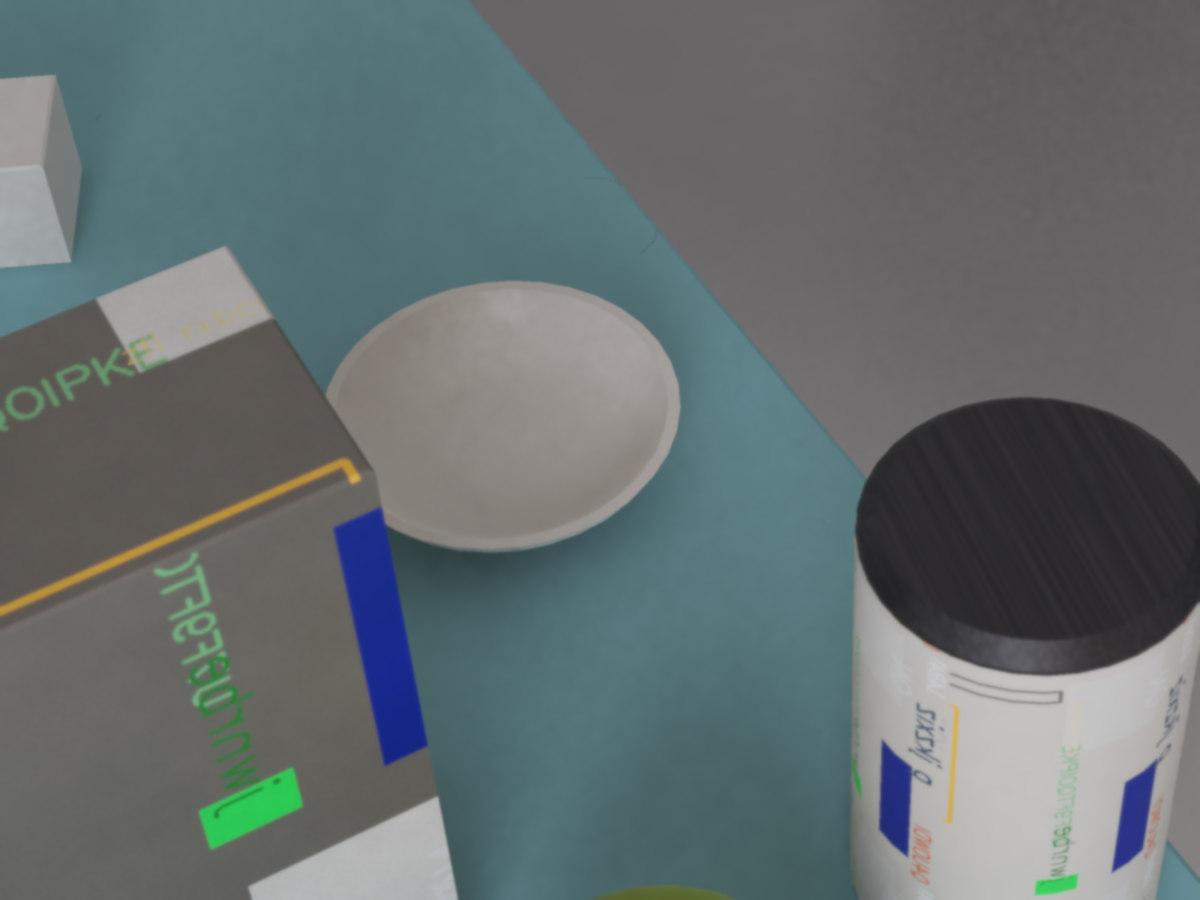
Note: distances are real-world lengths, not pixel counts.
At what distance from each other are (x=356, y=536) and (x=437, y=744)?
0.168 metres

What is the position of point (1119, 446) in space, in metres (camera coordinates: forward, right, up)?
(0.503, 0.097, 0.001)

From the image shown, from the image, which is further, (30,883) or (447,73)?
(447,73)

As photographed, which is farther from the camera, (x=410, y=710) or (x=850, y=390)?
(x=850, y=390)

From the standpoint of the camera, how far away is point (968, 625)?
477 millimetres

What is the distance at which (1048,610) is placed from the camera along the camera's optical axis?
0.478 m

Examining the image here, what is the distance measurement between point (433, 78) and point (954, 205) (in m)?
1.099

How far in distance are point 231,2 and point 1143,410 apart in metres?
1.011

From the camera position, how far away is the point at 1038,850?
0.518 metres

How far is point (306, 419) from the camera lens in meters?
0.457

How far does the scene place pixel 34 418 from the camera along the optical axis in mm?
461

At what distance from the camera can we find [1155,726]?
0.500 m

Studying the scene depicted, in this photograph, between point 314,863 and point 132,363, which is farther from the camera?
point 314,863

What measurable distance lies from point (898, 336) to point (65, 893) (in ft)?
4.298

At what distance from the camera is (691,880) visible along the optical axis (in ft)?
1.930

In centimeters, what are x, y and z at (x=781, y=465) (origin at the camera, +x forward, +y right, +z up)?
(66.6, 4.5, -0.4)

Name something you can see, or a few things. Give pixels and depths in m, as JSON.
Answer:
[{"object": "can", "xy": [1021, 656], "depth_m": 0.475}]

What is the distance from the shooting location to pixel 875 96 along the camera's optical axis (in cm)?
190.7
